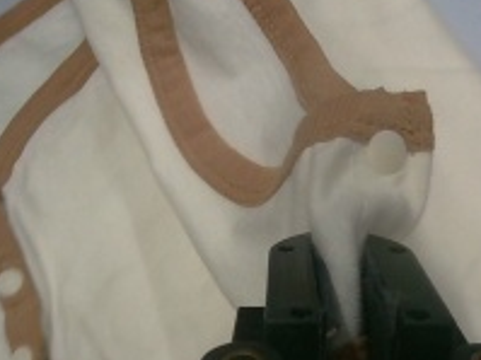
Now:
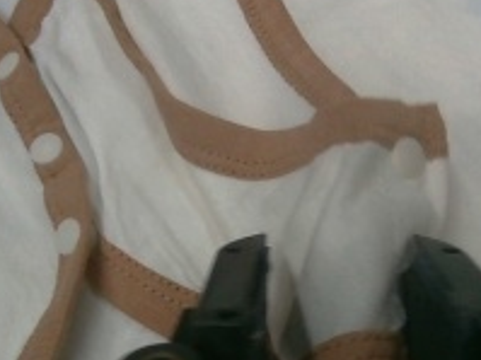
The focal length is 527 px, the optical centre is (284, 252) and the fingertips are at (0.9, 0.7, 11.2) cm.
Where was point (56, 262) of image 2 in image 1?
out of view
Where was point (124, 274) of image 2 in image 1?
out of view
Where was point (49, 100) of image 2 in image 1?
[15, 240]
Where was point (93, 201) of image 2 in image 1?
[44, 330]
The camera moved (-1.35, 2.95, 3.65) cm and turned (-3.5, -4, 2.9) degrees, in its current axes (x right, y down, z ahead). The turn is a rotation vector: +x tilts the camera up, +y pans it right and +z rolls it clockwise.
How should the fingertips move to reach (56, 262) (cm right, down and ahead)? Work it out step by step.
In image 1: out of view, so can't triangulate
Depth by eye ≈ 12.4 cm
Right of the camera = (x - centre x) × depth / focal length = (56 - 284) × 12.4 / 527 = -5.4 cm
Down from the camera = (y - centre y) × depth / focal length = (262 - 252) × 12.4 / 527 = 0.2 cm
From the fingertips = (right, down, depth) - fingertips = (-5.4, 0.2, 12.4) - (0.9, 0.7, 11.2) = (-6.3, -0.5, 1.2) cm
Would the fingertips close on that exact spot? no
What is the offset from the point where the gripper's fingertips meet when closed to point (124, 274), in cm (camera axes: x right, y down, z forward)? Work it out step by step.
In image 1: out of view, so can't triangulate
Depth by eye ≈ 12.3 cm
Right of the camera = (x - centre x) × depth / focal length = (124 - 284) × 12.3 / 527 = -3.7 cm
Down from the camera = (y - centre y) × depth / focal length = (274 - 252) × 12.3 / 527 = 0.5 cm
From the fingertips = (right, down, depth) - fingertips = (-3.7, 0.5, 12.3) - (0.9, 0.7, 11.2) = (-4.6, -0.2, 1.1) cm
Would the fingertips close on that exact spot? maybe
